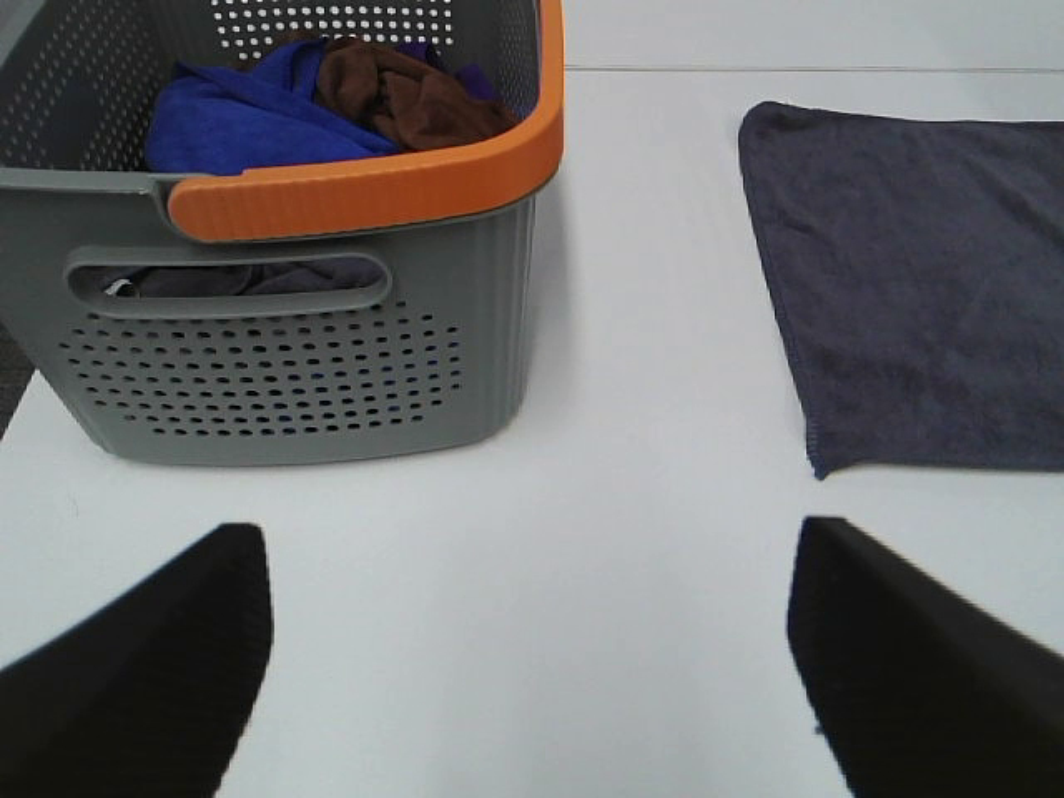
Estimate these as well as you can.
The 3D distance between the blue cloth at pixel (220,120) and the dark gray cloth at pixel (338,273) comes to 18 centimeters.
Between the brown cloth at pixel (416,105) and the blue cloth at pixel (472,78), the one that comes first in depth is the brown cloth.
